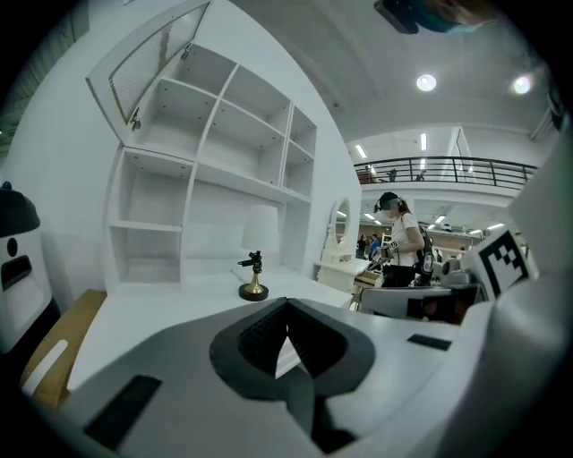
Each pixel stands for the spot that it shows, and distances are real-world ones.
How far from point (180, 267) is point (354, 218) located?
246.2 cm

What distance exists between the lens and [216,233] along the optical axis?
75.6cm

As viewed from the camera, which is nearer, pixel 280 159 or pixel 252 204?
pixel 280 159

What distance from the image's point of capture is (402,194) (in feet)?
10.51

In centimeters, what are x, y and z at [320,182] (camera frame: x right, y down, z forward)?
(38.4, -54.2, 145.1)

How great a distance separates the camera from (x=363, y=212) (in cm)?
476.2

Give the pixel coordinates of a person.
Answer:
[404, 241]

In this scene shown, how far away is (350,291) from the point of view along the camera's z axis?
1.23 metres

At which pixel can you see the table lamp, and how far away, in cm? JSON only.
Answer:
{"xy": [254, 267], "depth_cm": 56.3}

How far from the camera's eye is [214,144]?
676 millimetres

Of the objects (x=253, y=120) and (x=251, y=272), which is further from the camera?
(x=251, y=272)

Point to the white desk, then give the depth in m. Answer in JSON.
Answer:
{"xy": [170, 309], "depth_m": 0.327}

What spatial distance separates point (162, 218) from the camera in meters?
0.54

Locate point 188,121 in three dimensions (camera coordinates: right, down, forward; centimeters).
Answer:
(-55.5, -61.6, 53.8)

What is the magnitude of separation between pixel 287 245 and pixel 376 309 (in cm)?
95.4

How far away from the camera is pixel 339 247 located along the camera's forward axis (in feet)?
5.86

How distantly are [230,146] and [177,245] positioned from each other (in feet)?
2.21

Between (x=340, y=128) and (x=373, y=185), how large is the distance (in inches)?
102.71

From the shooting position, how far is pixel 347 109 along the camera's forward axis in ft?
12.77
